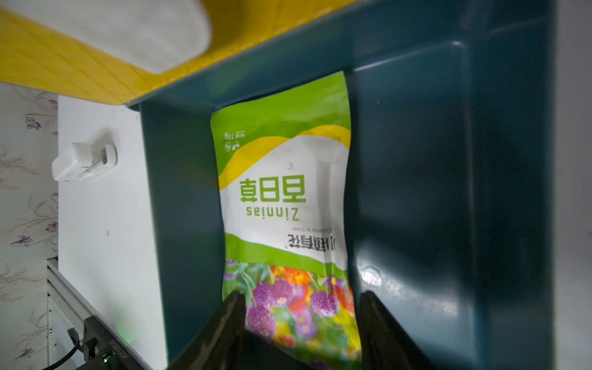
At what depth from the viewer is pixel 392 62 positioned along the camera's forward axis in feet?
0.38

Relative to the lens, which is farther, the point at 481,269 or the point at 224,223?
the point at 224,223

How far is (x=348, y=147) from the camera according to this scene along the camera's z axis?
126 millimetres

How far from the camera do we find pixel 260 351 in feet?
0.54

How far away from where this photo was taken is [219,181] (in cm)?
17.5

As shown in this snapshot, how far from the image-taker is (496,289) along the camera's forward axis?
0.341 feet

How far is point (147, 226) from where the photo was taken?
25.4 centimetres

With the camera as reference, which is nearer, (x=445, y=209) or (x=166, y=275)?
(x=445, y=209)

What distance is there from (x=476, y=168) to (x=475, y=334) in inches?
3.20

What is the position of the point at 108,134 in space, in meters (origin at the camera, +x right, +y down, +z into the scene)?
(-0.261, -0.064, 0.287)

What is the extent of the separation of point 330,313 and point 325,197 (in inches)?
2.79

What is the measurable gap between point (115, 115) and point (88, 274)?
0.26 m

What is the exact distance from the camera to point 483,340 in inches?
4.23

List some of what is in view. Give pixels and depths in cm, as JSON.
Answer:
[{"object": "green seed bag", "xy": [285, 192], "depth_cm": 14.3}, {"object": "drawer", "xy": [416, 192], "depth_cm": 11.7}]

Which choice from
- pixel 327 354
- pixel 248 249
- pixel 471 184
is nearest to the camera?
pixel 471 184

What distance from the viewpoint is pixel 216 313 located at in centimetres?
8.1

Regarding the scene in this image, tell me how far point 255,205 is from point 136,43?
0.11 metres

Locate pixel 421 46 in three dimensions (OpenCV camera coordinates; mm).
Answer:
(64, -66, 107)
